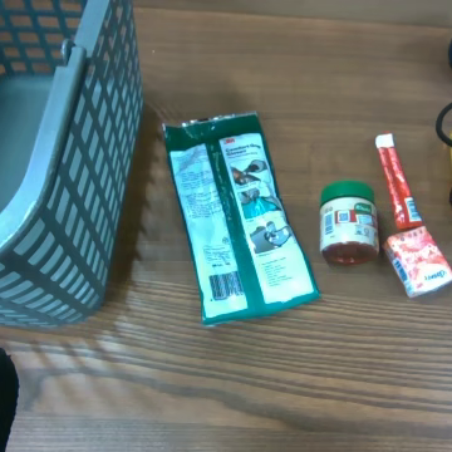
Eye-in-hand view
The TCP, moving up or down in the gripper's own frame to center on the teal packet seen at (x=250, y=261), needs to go 0.180 m down.
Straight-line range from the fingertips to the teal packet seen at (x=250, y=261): 0.393 m.
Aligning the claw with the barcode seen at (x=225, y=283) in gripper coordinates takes 0.026 m left and 0.195 m down.
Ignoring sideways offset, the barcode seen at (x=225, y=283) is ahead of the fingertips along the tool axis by 0.326 m.
